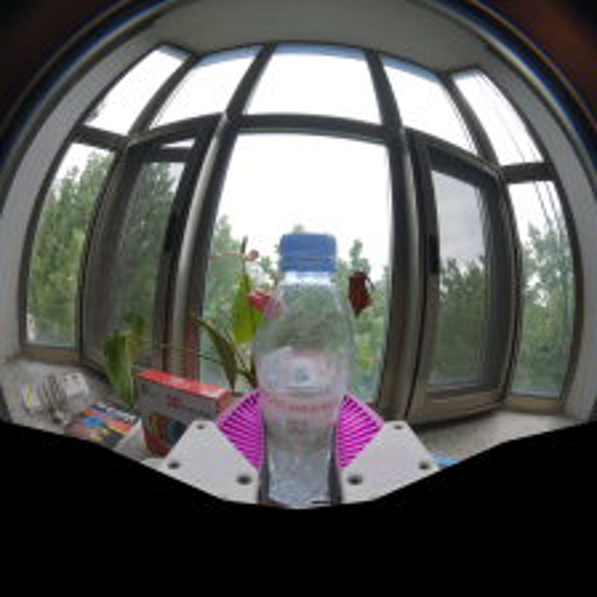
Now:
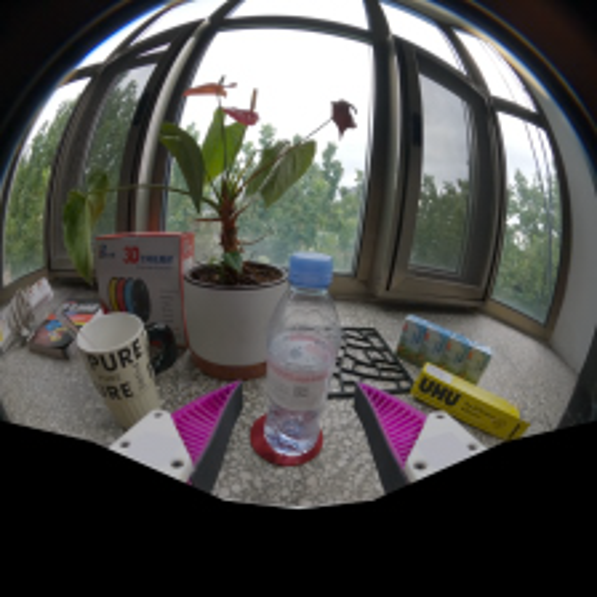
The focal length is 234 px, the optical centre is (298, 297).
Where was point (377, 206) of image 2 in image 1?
[397, 339]
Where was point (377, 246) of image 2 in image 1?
[398, 377]
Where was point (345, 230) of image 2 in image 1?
[368, 364]
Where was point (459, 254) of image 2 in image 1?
[479, 362]
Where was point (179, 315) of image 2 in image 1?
hidden
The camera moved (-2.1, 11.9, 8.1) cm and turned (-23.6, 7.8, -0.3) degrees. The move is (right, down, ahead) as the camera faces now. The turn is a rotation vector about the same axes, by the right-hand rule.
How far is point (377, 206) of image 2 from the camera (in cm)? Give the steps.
Same point in image 1: (397, 339)
Lens distortion: too large to triangulate
Depth by eye ~ 66.4 cm
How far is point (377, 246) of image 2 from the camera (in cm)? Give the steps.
Same point in image 1: (398, 377)
Lens distortion: too large to triangulate
Depth by eye ~ 70.3 cm
